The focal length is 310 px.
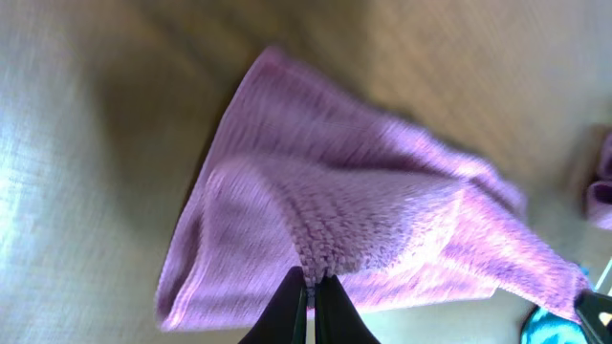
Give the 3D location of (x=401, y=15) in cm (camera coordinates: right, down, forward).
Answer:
(4.8, -8.1, 15.9)

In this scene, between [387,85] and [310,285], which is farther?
[387,85]

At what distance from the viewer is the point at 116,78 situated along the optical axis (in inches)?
4.01

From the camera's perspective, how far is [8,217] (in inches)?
3.86

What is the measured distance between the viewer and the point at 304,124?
0.147 metres

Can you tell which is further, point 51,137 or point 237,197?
point 237,197

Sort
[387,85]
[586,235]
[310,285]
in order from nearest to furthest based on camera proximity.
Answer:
[310,285] → [387,85] → [586,235]

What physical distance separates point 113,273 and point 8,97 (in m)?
0.070

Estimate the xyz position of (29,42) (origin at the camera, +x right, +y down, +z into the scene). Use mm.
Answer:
(-80, -37, 88)

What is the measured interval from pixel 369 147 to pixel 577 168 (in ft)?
1.269

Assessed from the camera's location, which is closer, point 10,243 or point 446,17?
point 10,243

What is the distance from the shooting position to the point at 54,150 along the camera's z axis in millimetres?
99

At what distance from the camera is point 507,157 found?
0.276 m

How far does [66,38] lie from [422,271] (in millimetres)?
244

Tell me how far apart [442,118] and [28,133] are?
20.8 cm

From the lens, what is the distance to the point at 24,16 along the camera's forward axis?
0.282ft

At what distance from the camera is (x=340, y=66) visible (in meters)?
0.149

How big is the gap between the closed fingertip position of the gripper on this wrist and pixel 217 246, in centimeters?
5.8

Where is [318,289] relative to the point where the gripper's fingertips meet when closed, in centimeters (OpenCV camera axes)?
(0.4, -0.5, -1.8)

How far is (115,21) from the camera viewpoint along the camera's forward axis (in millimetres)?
97

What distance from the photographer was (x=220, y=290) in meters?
0.145

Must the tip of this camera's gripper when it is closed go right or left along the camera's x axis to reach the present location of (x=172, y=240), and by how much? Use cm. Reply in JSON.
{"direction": "left", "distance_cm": 5.6}

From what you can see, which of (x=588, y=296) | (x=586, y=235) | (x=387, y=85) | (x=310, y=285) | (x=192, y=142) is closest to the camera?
(x=310, y=285)

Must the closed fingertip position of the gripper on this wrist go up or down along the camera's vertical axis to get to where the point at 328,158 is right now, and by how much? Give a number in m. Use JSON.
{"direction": "up", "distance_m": 0.041}

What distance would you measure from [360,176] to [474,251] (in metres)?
0.134

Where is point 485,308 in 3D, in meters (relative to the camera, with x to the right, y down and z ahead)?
(0.213, 0.163, 0.370)

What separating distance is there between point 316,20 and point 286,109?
0.132 feet
